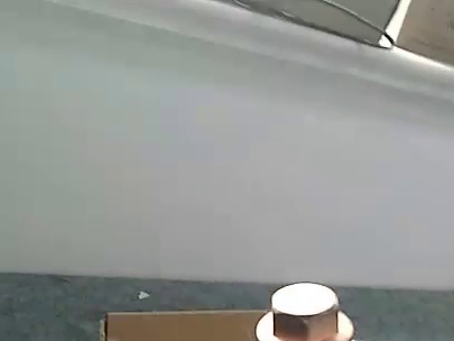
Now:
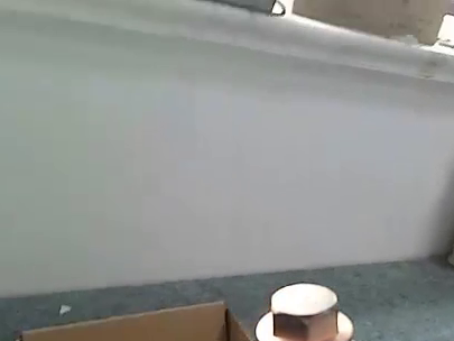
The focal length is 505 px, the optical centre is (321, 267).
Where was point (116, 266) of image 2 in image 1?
[195, 261]
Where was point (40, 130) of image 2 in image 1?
[148, 127]
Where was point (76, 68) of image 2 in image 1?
[188, 74]
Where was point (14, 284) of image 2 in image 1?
[102, 266]
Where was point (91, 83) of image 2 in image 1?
[199, 89]
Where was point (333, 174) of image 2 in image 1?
[412, 198]
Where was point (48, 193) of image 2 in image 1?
[146, 186]
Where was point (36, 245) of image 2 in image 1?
[128, 232]
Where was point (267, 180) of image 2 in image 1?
[347, 196]
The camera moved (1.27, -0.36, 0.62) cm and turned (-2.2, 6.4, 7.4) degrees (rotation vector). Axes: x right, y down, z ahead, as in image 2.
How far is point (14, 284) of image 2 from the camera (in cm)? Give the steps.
Match in image 1: (102, 266)
Lens distortion: small
Without the rotation = (102, 266) rotated by (2.2, -6.4, -7.4) degrees = (32, 280)
Parallax in x = 32 - 14 = 18 px
Pixels from centre = 32 - 321 = -289 px
Depth = (focal length × move right - pixels from centre × move ahead) / parallax = (505 × 1.27 - (-289) × 0.62) / 18 = (641.35 - (-179.18)) / 18 = 820.53 / 18 = 45.6 cm
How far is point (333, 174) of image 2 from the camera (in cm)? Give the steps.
Match in image 1: (412, 198)
Lens distortion: small
Without the rotation = (412, 198) rotated by (2.2, -6.4, -7.4) degrees = (344, 172)
Parallax in x = 344 - 333 = 11 px
Pixels from centre = 344 - 321 = 23 px
Depth = (focal length × move right - pixels from centre × move ahead) / parallax = (505 × 1.27 - 23 × 0.62) / 11 = (641.35 - 14.26) / 11 = 627.09 / 11 = 57.0 cm
